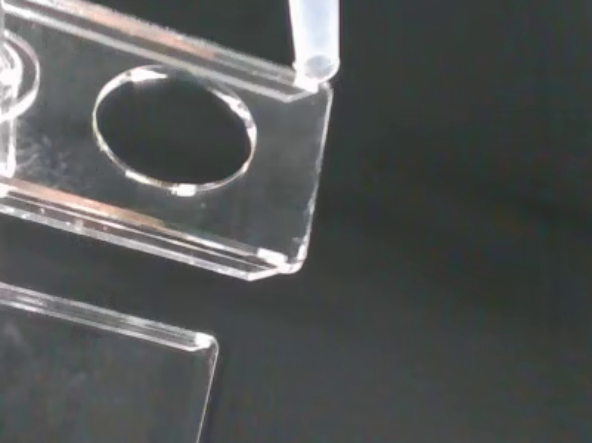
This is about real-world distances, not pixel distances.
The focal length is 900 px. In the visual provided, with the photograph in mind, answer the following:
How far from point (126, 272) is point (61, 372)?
0.06m

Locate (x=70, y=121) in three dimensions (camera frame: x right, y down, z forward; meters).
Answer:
(-0.061, -0.027, 0.247)

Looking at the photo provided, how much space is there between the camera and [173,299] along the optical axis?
0.44 m

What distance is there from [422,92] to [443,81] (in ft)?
0.07

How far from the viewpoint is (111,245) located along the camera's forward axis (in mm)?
450

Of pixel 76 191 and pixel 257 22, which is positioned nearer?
pixel 76 191

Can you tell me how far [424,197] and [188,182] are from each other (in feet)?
0.46

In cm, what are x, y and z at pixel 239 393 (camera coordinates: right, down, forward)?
(-2.6, 8.0, 42.1)

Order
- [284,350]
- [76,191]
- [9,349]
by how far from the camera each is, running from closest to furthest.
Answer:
[76,191], [9,349], [284,350]

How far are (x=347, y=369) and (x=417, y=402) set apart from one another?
3.8 centimetres

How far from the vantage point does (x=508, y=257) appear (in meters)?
0.52

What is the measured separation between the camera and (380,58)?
593 millimetres

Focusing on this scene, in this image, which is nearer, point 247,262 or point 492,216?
point 247,262

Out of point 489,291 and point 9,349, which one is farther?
point 489,291

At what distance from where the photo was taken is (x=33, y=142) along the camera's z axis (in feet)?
0.79

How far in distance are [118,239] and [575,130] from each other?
17.30 inches

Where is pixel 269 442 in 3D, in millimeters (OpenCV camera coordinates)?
(-12, 101, 411)

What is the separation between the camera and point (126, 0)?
22.04 inches

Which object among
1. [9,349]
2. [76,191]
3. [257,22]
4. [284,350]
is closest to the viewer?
[76,191]

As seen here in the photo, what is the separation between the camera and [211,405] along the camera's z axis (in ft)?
1.36

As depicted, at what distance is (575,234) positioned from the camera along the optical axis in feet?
1.79

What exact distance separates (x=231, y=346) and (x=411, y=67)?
25.3 cm

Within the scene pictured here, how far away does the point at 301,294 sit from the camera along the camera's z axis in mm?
464
